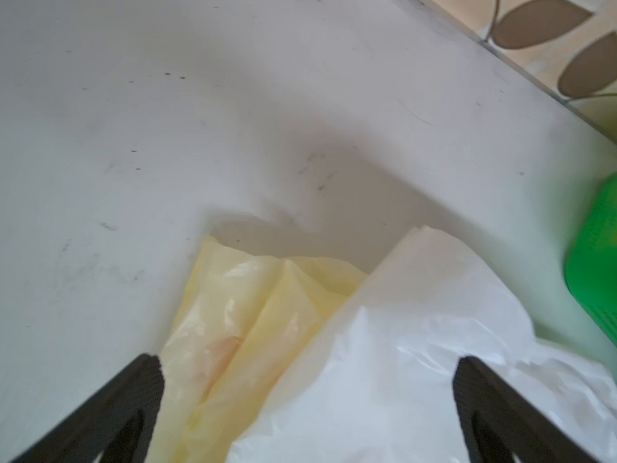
* **the green basket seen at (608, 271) L-R distance from jaws:** 317mm right.
* **fingertip plane to the green basket:** 192mm.
